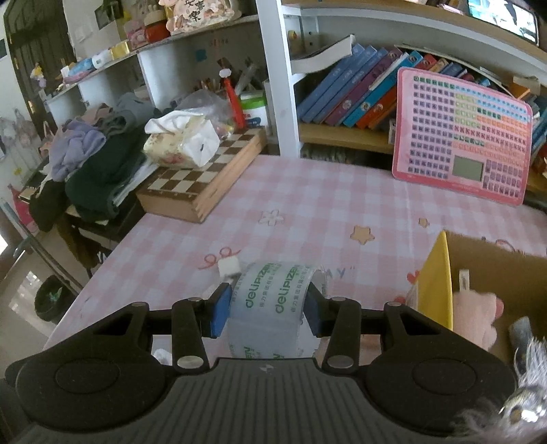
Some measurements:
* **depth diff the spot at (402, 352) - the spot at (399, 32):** -32.1 centimetres
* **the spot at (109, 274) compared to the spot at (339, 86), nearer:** the spot at (109, 274)
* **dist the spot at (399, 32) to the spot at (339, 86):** 21.8 centimetres
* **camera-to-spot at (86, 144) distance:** 46.8 centimetres
